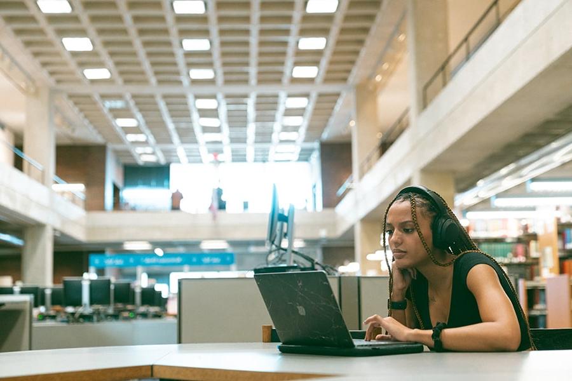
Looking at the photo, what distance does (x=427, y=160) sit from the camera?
12.3m

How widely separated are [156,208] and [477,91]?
1743 centimetres

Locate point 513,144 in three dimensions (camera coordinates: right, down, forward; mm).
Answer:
(3621, -734, 11781)

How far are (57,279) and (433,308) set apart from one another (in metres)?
25.1

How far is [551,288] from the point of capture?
1061cm

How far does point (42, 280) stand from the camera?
1892 cm

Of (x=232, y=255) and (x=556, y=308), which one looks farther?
(x=232, y=255)

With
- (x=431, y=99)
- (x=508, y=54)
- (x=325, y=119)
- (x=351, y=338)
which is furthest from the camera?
(x=325, y=119)

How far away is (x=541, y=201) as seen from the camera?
48.4 ft

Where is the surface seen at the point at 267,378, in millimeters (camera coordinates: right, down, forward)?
(-38, 397, 1559)

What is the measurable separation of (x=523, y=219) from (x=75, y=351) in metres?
14.4

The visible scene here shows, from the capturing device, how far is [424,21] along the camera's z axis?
516 inches

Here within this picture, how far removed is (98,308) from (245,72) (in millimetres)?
7995

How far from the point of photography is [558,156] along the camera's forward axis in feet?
36.2

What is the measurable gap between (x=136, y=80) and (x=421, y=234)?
676 inches

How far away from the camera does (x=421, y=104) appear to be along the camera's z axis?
1282 cm

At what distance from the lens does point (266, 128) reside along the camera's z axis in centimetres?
2358

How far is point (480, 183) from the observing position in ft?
45.4

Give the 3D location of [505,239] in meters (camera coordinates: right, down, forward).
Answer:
(4.14, 0.92, 13.93)

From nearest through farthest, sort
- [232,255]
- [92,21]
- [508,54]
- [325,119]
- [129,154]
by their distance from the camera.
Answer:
[508,54], [92,21], [232,255], [325,119], [129,154]

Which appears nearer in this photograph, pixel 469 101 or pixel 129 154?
pixel 469 101

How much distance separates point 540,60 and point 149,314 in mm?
7899

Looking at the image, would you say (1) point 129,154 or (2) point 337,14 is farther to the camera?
(1) point 129,154
